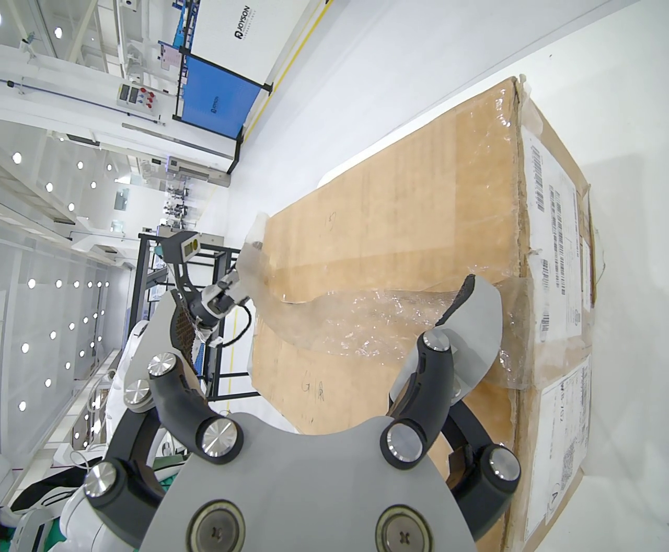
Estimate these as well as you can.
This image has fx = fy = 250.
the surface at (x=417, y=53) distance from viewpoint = 1209 mm
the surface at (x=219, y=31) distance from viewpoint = 2573 mm
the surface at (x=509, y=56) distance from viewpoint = 830 mm
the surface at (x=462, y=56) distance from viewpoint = 997 mm
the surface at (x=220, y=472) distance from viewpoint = 52 mm
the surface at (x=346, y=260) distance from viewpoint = 196 mm
